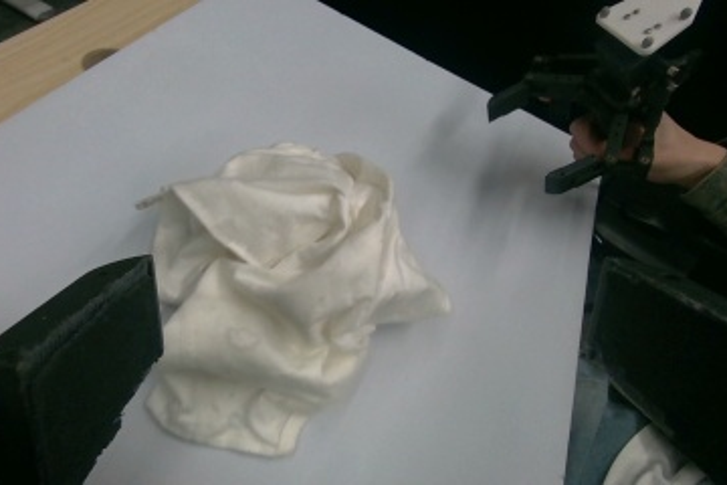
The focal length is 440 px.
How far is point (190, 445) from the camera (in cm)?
26.4
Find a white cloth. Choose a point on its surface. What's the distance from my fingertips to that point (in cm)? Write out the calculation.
Where the fingertips would meet: at (372, 271), depth ≈ 11.4 cm
White cloth: at (289, 269), depth ≈ 26.7 cm
Ahead = object depth − fingertip depth = 26.7 − 11.4 = 15.3 cm
Right of the fingertips ≈ -3.7 cm
Down from the fingertips ≈ 0.9 cm
Distance = √(ahead² + right² + down²) = √(15.3² + (-3.7)² + 0.9²) = 15.8 cm
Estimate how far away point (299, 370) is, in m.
0.252
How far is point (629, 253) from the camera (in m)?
0.815
